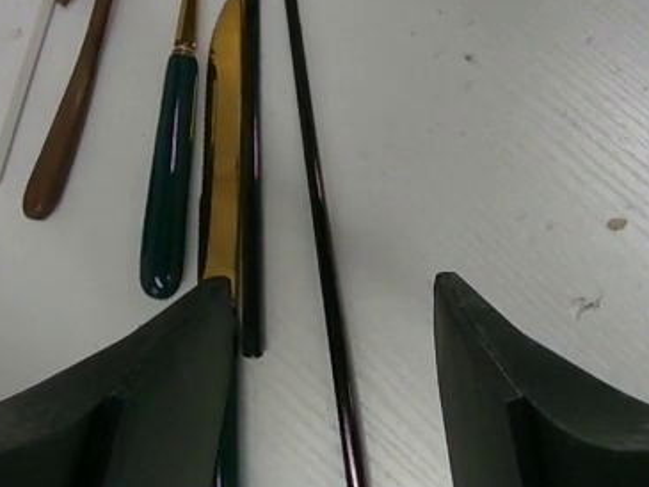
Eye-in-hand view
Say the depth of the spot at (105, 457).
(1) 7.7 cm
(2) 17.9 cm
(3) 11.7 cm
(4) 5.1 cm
1
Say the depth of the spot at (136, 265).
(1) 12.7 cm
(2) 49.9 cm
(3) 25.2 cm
3
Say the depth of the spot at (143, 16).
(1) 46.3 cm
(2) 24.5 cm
2
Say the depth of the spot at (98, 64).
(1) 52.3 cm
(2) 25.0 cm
2
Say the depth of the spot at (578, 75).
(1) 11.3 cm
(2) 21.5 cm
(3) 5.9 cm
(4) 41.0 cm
2
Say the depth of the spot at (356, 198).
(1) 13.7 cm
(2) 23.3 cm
2
